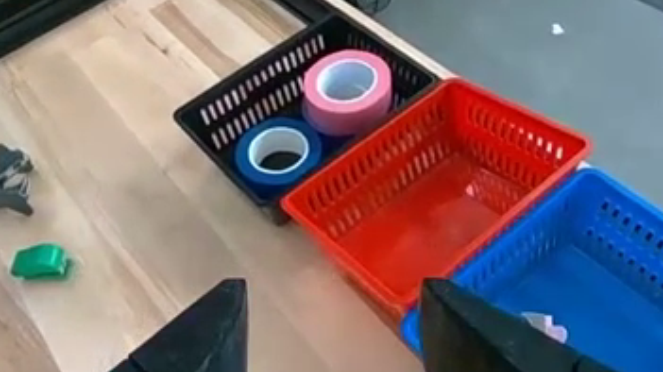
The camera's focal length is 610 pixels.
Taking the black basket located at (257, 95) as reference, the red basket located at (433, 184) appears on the right side in the photo.
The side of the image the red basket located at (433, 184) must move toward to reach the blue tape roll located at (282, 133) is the left.
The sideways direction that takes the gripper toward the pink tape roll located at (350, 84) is right.
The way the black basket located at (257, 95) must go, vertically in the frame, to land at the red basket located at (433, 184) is down.
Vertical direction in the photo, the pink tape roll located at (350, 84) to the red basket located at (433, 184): down.
